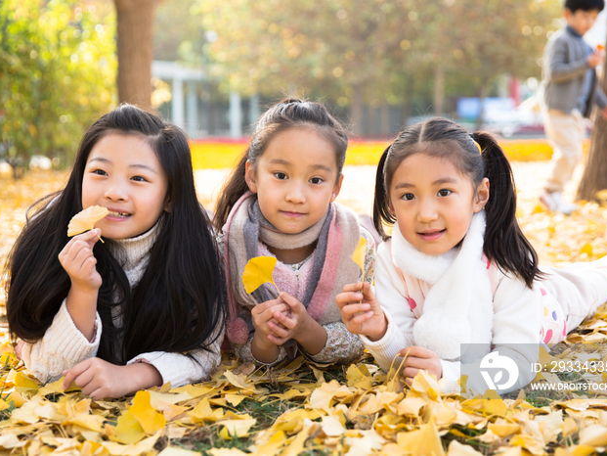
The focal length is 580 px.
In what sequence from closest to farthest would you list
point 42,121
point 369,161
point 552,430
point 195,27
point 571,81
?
1. point 552,430
2. point 571,81
3. point 42,121
4. point 369,161
5. point 195,27

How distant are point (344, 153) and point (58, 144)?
8.64 m

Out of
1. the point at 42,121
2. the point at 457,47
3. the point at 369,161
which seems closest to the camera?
the point at 42,121

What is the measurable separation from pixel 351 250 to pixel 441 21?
68.5 ft

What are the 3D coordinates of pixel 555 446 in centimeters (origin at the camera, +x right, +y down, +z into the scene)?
(65, 57, 149)

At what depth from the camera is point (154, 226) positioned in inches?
82.3

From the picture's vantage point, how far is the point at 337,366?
2267 mm

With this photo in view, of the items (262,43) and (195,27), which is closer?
(262,43)

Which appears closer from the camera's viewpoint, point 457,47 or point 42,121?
point 42,121

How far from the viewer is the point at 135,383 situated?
1.86m

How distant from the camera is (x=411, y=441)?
1401 mm

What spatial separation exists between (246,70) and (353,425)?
24.7m

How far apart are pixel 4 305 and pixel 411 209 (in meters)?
2.12

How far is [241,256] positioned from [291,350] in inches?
16.7

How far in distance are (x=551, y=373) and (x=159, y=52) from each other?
36989 mm

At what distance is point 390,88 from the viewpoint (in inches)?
1114

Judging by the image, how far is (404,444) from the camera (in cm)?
141

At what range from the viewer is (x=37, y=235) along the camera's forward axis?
2055mm

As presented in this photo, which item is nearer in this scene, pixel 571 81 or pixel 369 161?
pixel 571 81

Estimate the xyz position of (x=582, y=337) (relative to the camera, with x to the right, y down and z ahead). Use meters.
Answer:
(1.19, 0.47, 2.47)

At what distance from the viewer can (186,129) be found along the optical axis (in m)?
2.48

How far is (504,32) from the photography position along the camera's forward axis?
21.5 metres

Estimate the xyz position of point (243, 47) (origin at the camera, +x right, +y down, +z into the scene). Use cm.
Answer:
(-253, -765, 2453)
